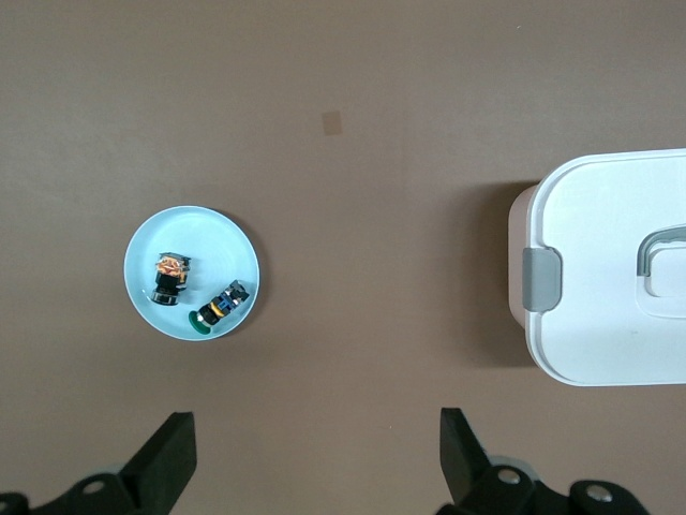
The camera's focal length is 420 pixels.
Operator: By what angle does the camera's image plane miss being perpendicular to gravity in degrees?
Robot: 8°
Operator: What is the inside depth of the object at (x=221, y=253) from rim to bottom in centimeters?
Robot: 1.6 cm
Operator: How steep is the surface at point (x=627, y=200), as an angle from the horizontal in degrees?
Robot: 0°
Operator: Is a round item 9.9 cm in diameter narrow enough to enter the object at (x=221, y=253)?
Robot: yes
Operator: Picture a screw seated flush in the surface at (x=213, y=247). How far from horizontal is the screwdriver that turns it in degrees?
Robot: 88°
